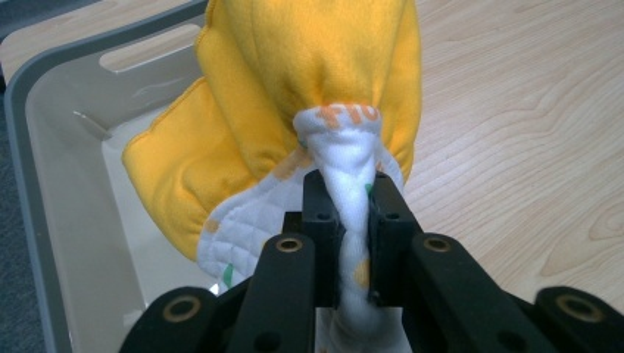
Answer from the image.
Point to the yellow cloth.
x=295, y=81

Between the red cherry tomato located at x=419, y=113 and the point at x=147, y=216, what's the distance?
Red cherry tomato not visible.

